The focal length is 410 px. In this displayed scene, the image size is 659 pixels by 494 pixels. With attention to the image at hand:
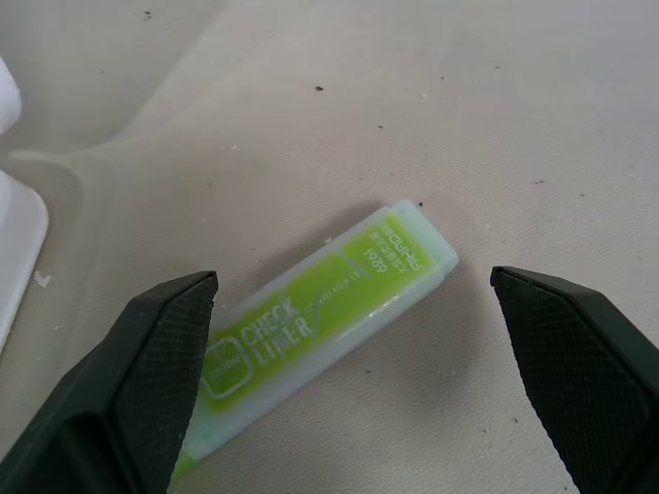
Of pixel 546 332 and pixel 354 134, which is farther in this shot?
pixel 354 134

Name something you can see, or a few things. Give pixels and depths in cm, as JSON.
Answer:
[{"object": "green highlighter", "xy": [318, 320], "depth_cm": 9.5}]

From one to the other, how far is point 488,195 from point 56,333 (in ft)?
0.414

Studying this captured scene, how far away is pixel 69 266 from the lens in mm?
110

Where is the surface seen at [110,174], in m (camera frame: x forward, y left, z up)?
(0.122, 0.065, 0.022)

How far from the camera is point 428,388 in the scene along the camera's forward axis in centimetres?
9.8

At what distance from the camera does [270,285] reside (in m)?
0.100

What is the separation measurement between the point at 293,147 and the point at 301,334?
6.2 cm

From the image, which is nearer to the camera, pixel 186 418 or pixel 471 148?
pixel 186 418

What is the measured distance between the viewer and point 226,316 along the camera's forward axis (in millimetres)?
97

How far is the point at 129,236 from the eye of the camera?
113 mm

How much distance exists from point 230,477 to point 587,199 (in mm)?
125

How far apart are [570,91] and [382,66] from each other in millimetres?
64

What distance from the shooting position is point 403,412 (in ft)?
0.316

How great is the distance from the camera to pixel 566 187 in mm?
122

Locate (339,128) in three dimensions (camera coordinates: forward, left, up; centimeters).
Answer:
(13.1, -0.5, 3.8)

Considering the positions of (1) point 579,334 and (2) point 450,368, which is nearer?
(1) point 579,334

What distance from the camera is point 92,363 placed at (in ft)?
0.197
